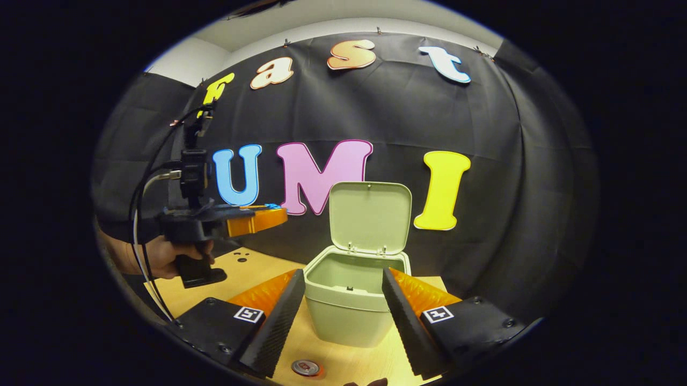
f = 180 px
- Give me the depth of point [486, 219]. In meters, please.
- roughly 0.463 m
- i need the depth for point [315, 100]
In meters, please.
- roughly 0.514 m
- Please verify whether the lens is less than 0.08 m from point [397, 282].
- no
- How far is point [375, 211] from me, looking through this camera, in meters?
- roughly 0.386 m
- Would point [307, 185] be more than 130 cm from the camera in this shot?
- no
